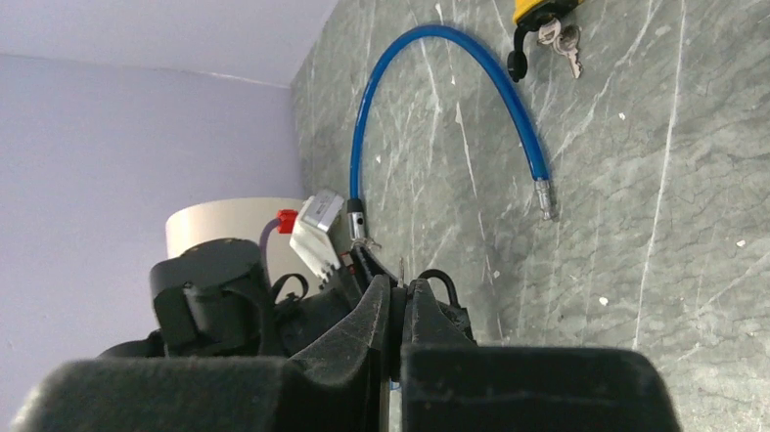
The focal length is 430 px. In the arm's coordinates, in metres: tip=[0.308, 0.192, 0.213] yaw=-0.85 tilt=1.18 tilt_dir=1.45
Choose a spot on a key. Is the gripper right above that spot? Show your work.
Key: pixel (566, 46)
Where the gripper would land: (698, 244)
Gap right in the image: about -0.098 m
Gap up in the image: about 0.139 m
Image right, in the arm's axes = (cos(yaw), sin(yaw)) = (cos(-0.85), sin(-0.85)) = (0.660, -0.751)
Image up, in the arm's axes = (-sin(yaw), cos(yaw)) = (0.751, 0.660)
Move = gap right * image right + gap up * image up = -0.098 * (0.660, -0.751) + 0.139 * (0.751, 0.660) = (0.040, 0.165) m
Goal = tip + move = (0.308, 0.192) + (0.040, 0.165) = (0.348, 0.357) m
Length of the move = sqrt(0.040^2 + 0.165^2) = 0.170 m
Lined up (within 0.02 m)? 0.170 >= 0.02, so no
